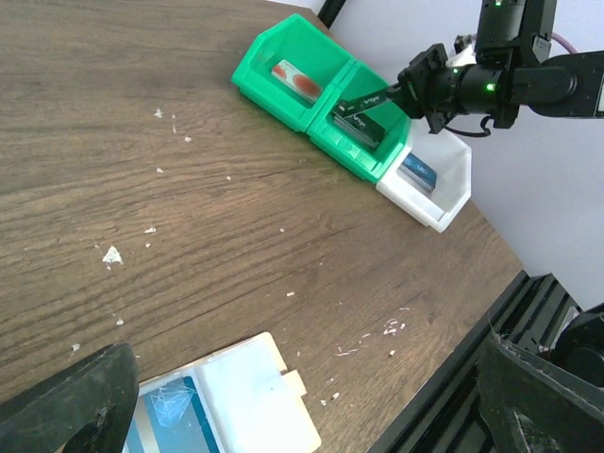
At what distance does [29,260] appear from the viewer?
0.277 m

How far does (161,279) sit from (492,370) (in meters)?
0.287

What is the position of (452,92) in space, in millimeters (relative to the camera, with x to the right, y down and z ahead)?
(177, -166, 442)

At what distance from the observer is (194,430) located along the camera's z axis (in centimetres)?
26.1

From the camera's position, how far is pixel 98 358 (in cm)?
8.1

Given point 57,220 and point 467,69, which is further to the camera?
point 467,69

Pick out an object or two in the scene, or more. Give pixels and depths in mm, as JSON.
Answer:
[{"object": "dark credit card", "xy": [361, 102], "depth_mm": 569}, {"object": "red-marked card", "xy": [293, 78], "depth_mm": 601}, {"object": "card holder", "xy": [249, 395], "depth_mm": 291}, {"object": "blue card", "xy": [417, 172], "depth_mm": 628}]

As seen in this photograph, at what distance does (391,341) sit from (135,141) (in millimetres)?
350

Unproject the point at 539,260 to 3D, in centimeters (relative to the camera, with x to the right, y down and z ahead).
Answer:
(44.3, 5.9, 69.5)

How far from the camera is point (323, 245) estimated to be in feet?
1.439

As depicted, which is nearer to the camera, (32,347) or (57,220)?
(32,347)

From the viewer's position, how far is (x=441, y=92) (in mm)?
458

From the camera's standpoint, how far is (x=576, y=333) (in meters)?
0.381

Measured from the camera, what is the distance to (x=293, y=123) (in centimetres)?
50.6

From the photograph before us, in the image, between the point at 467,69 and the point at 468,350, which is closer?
the point at 467,69

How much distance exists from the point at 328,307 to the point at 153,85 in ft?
1.103

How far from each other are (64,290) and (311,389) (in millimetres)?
220

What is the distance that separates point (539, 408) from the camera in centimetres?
7.1
